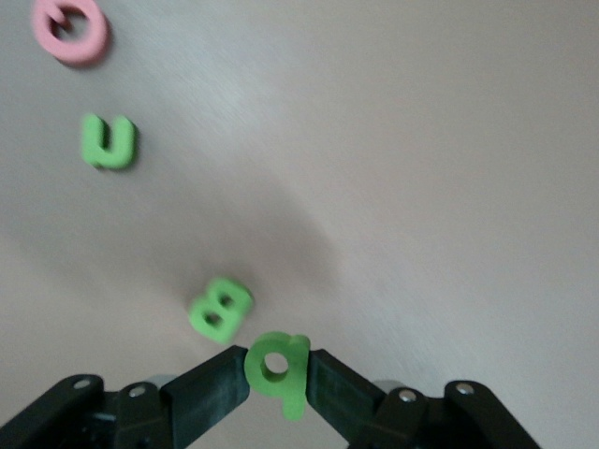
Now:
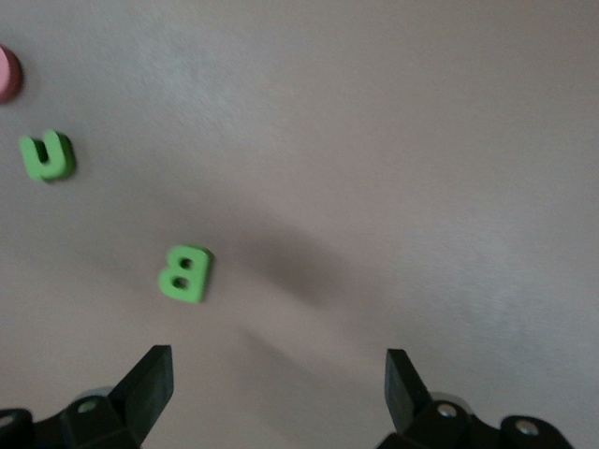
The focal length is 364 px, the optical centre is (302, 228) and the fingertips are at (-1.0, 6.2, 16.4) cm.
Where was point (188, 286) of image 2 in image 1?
[220, 324]
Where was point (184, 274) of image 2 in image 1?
[220, 311]
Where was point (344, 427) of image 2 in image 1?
out of view
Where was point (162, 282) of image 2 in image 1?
[194, 314]
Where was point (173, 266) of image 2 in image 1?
[212, 300]
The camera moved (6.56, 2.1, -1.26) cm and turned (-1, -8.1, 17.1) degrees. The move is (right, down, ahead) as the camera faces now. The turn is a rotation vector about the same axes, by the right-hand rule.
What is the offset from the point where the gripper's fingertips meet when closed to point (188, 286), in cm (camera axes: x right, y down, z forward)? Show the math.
Match in image 1: (220, 324)
Lens distortion: small
Without the rotation = (220, 324) rotated by (1, 8.1, -17.1) degrees = (302, 328)
Disparity in x = 302 - 188 = 114 px
Pixels from centre = 302 - 302 = 0 px
Depth = (focal length × move right - pixels from centre × move ahead) / disparity = (364 × 6.56 - 0 × (-1.26)) / 114 = (2387.84 - 0) / 114 = 2387.84 / 114 = 20.9 cm
Right of the camera = (x - centre x) × depth / focal length = (188 - 302) × 20.9 / 364 = -6.5 cm
Down from the camera = (y - centre y) × depth / focal length = (286 - 228) × 20.9 / 364 = 3.3 cm
From the fingertips = (right, down, depth) - fingertips = (-6.5, 3.3, 20.9) - (-1.0, 6.2, 16.4) = (-5.5, -2.9, 4.5) cm
If I closed now, would that point be between the fingertips? no
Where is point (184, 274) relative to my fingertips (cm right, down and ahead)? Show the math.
Match in image 1: (220, 311)
Lens distortion: small
Without the rotation = (220, 311) rotated by (1, 8.1, -17.1) degrees = (299, 316)
Disparity in x = 299 - 184 = 115 px
Pixels from centre = 299 - 302 = -3 px
Depth = (focal length × move right - pixels from centre × move ahead) / disparity = (364 × 6.56 - (-3) × (-1.26)) / 115 = (2387.84 - 3.78) / 115 = 2384.06 / 115 = 20.7 cm
Right of the camera = (x - centre x) × depth / focal length = (184 - 302) × 20.7 / 364 = -6.7 cm
Down from the camera = (y - centre y) × depth / focal length = (274 - 228) × 20.7 / 364 = 2.6 cm
From the fingertips = (right, down, depth) - fingertips = (-6.7, 2.6, 20.7) - (-1.0, 6.2, 16.4) = (-5.7, -3.6, 4.3) cm
If I closed now, would that point be between the fingertips? no
